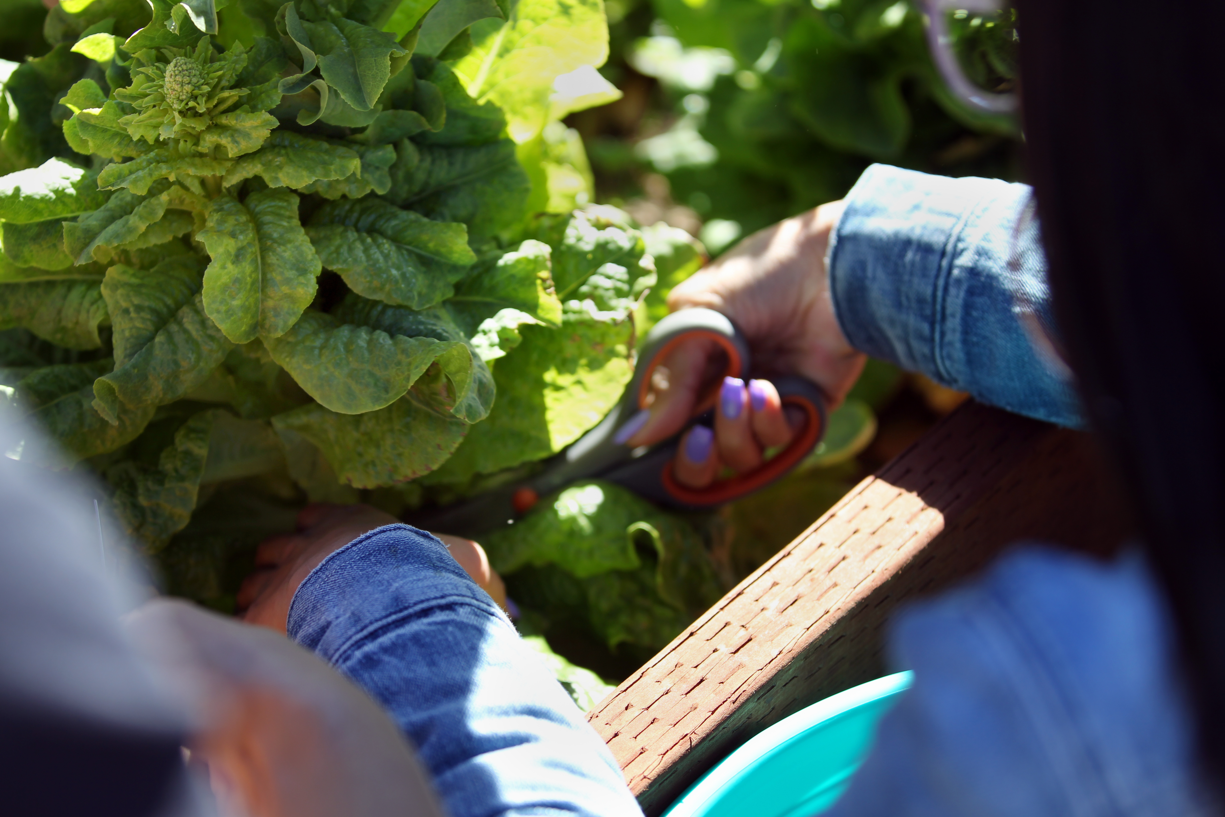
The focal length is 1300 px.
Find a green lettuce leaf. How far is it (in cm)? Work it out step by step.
Position in the image: (606, 564)
Opposite edges: (487, 534), (722, 593)
Apparent size = sqrt((722 - 487)^2 + (593 - 534)^2) = 242 px
Real size: about 11.0 cm
Distance = focal length * real size / apparent size = 1300 * 11.0 / 242 = 59.1 cm
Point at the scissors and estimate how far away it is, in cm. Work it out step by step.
Position in the image: (655, 456)
Opposite edges: (417, 526), (803, 379)
Apparent size = sqrt((803 - 417)^2 + (526 - 379)^2) = 413 px
Real size: about 19.0 cm
Distance = focal length * real size / apparent size = 1300 * 19.0 / 413 = 59.8 cm
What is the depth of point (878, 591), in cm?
51.3
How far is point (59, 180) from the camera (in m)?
0.490
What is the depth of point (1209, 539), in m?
0.321
